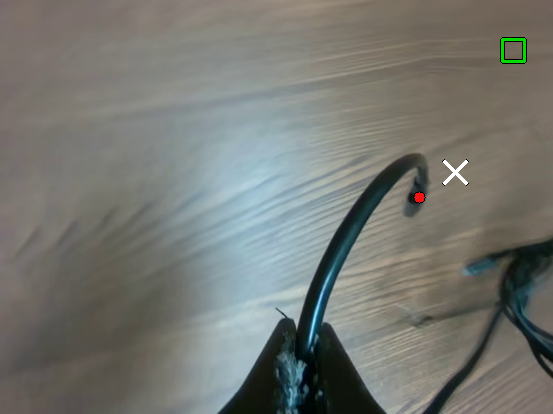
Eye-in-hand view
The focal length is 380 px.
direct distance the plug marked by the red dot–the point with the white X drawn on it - 7 cm
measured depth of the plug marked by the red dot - 43 cm
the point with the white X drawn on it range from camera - 45 cm
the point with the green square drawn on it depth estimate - 49 cm
